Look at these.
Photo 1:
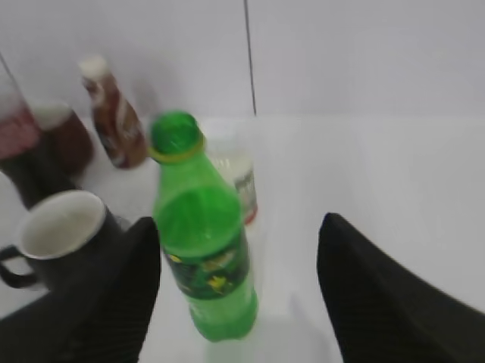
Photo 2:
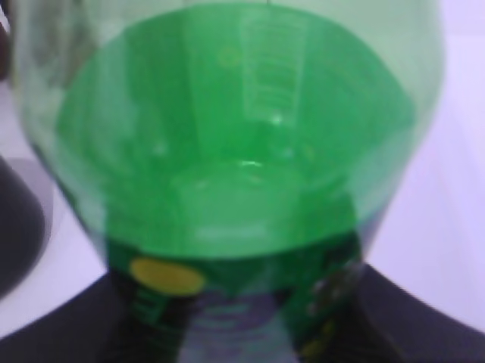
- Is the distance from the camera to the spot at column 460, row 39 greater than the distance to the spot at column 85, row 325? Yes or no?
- yes
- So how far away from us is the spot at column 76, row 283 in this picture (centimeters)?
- 17.6 cm
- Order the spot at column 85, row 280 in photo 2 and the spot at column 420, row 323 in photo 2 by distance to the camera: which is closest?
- the spot at column 420, row 323 in photo 2
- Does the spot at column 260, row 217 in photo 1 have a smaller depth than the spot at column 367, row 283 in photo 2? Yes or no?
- no
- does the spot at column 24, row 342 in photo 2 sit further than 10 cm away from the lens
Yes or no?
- no
